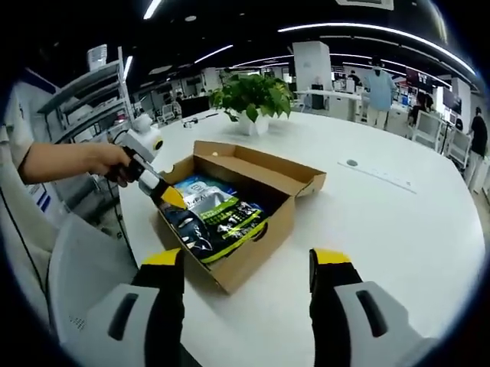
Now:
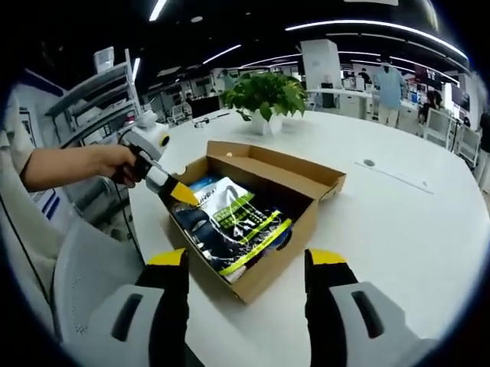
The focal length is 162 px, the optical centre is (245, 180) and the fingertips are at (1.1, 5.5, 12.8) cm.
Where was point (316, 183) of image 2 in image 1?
[296, 182]
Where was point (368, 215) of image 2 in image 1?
[348, 213]
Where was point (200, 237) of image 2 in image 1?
[186, 232]
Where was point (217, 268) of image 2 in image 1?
[199, 257]
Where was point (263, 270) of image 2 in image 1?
[242, 259]
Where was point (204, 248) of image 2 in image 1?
[188, 241]
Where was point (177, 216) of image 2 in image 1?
[165, 213]
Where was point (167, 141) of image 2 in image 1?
[160, 145]
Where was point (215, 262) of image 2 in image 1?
[197, 251]
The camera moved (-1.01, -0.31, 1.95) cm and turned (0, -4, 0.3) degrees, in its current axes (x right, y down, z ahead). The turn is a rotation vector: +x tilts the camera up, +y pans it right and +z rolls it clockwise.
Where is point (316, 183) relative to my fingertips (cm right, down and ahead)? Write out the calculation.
In image 1: (296, 182)
Lens distortion: small
Without the rotation = (296, 182) rotated by (0, 4, -0.3) degrees = (309, 182)
Disparity in x = 309 - 316 = -7 px, too small to triangulate
Depth by eye ≈ 33.1 cm
Right of the camera ≈ 15.6 cm
Down from the camera ≈ 0.6 cm
From the fingertips = (right, down, depth) - fingertips = (15.6, 0.6, 33.1) - (1.1, 5.5, 12.8) = (14.5, -4.9, 20.3) cm
Would the fingertips close on that exact spot? no
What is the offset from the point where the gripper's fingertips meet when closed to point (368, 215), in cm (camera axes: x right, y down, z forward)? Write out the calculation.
In image 1: (348, 213)
Lens distortion: too large to triangulate
Depth by eye ≈ 24.6 cm
Right of the camera ≈ 24.3 cm
Down from the camera ≈ 6.9 cm
From the fingertips = (right, down, depth) - fingertips = (24.3, 6.9, 24.6) - (1.1, 5.5, 12.8) = (23.2, 1.4, 11.8) cm
Would the fingertips close on that exact spot? no
